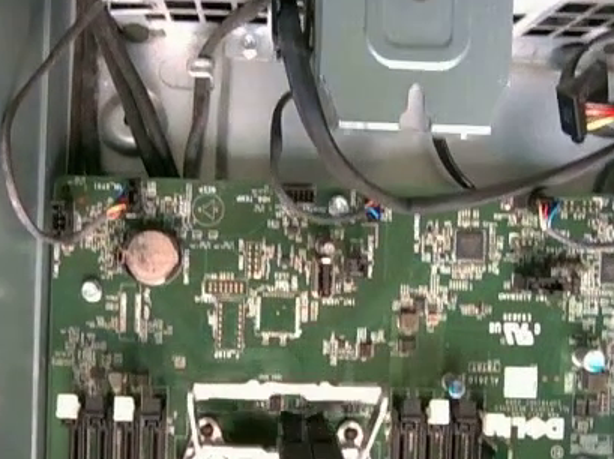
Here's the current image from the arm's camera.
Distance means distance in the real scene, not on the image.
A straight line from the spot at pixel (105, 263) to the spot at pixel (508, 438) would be 17.4 centimetres long.
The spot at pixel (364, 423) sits 23.6 centimetres from the camera.
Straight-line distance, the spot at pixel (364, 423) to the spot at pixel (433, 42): 15.0 centimetres.
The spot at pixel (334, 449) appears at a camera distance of 14.0 centimetres.
